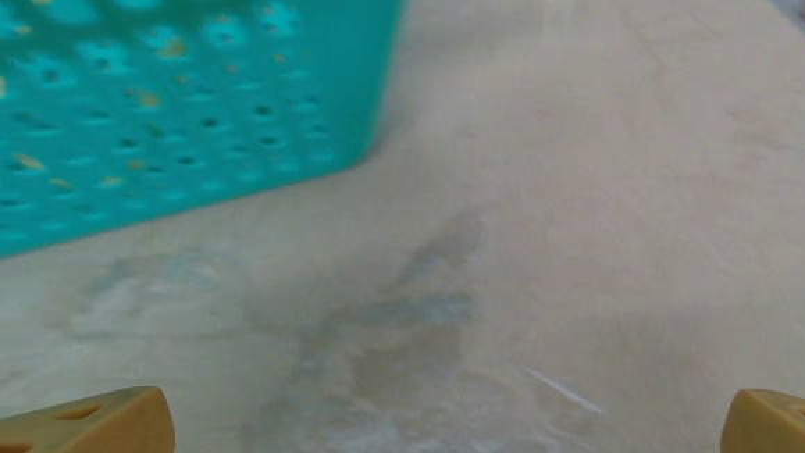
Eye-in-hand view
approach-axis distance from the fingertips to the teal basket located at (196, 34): 4 cm.
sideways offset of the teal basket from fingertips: Left by 5 cm.
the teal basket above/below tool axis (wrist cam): Up by 6 cm.
